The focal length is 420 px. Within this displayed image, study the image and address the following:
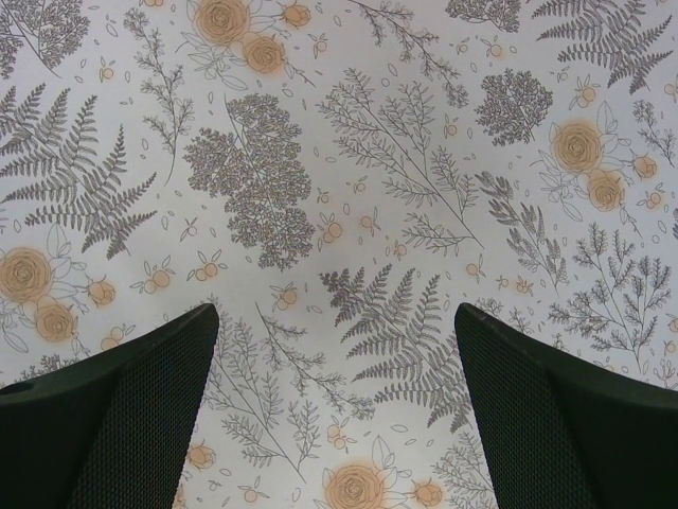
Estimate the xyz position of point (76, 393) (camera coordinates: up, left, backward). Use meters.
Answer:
(-0.023, 0.046, -0.072)

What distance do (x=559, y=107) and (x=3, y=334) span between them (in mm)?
450

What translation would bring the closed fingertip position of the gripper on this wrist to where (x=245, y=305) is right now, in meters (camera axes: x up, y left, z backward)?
(-0.015, 0.068, -0.158)

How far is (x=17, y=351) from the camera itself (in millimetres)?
297

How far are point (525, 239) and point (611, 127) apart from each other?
11.3cm

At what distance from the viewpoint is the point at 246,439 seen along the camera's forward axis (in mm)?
306

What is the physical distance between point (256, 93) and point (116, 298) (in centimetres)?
18.3

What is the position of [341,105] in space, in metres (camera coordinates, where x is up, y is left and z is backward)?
(0.115, -0.002, -0.313)

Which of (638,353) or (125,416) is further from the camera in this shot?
(638,353)

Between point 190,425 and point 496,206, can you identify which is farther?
point 496,206

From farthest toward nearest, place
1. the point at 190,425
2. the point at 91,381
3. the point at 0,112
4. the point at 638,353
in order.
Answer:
the point at 638,353 > the point at 0,112 > the point at 190,425 > the point at 91,381

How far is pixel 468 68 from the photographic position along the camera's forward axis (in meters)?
0.318

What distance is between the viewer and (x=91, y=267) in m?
0.301

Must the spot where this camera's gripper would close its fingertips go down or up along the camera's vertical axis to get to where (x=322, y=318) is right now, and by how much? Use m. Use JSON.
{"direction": "down", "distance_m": 0.025}

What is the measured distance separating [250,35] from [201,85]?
0.172 feet

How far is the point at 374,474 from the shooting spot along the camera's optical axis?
31.1cm

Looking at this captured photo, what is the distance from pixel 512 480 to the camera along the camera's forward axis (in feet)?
0.331

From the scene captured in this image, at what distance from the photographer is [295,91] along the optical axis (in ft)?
1.019

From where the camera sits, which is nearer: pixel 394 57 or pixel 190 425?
pixel 190 425

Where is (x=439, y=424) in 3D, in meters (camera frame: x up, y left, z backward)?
(-0.125, -0.076, -0.314)

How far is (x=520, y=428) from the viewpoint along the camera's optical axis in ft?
0.314

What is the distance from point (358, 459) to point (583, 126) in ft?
1.016

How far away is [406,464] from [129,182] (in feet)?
0.964

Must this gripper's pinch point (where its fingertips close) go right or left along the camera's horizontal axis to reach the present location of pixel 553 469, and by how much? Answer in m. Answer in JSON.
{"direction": "right", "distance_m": 0.044}

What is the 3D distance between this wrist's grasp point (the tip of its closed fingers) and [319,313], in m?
0.163

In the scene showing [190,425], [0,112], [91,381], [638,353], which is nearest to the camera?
[91,381]

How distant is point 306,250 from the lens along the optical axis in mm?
310
